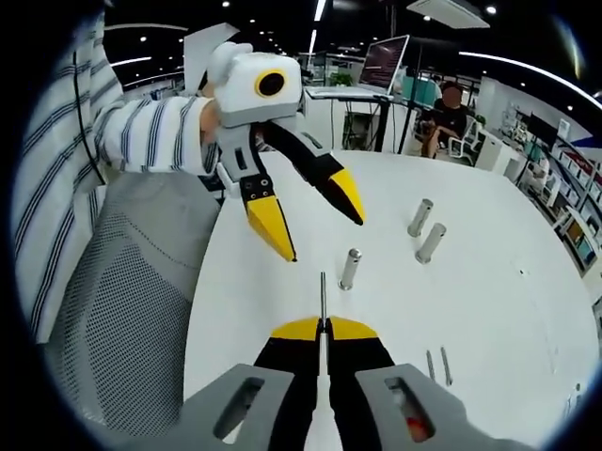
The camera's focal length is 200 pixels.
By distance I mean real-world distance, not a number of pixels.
Between the point at column 454, row 177 and the point at column 305, row 194, the distance is 0.48 meters.
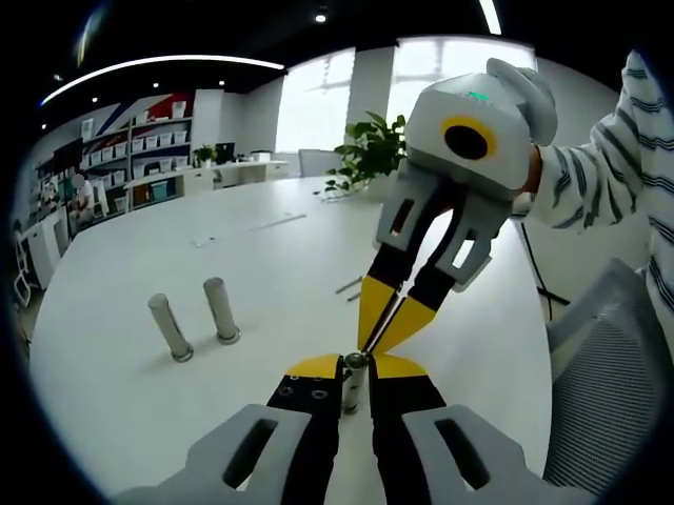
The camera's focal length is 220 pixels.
Between the point at column 240, row 197 and the point at column 460, row 157, the distance is 0.79 meters.
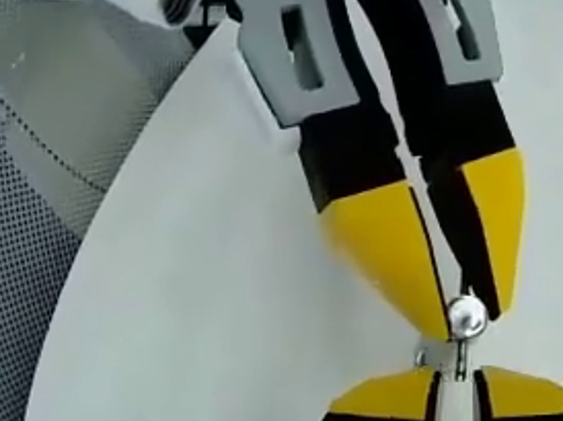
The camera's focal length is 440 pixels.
Between the point at column 377, row 391 and the point at column 325, row 335, the distance is 0.09 meters.
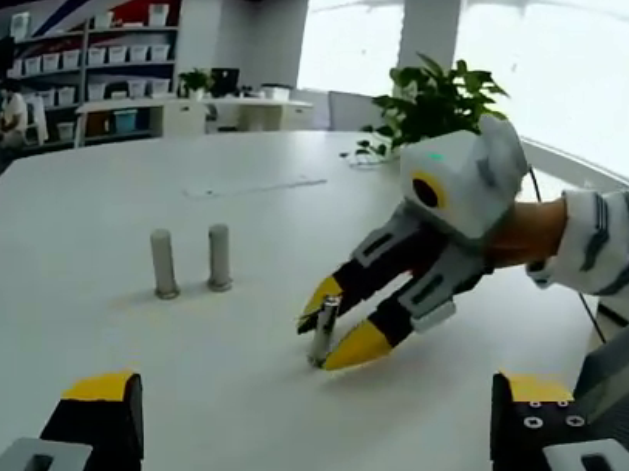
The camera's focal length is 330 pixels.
Between the point at column 104, row 318 and the point at column 370, row 59, the distance is 3.58 meters.
